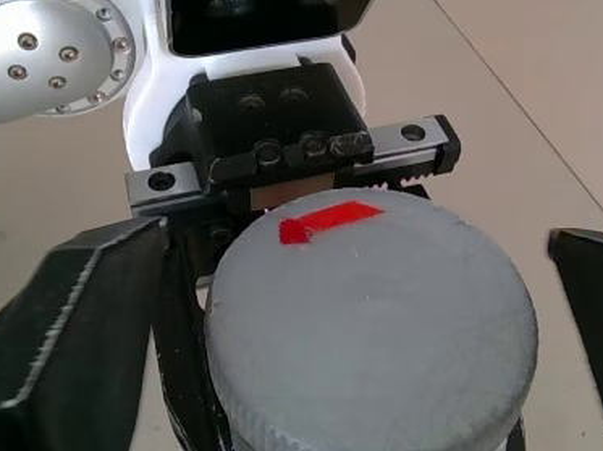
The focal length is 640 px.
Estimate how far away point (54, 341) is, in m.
0.06
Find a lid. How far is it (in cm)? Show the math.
Position in the image: (369, 317)
Opposite edges: (218, 394), (535, 323)
Apparent span = sqrt((535 - 218)^2 + (394 - 323)^2) = 325 px
True span ≈ 4.6 cm
Depth = focal length * true span / apparent span = 640 * 4.6 / 325 = 9.1 cm
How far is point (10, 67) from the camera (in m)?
0.20
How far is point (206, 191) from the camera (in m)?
0.13
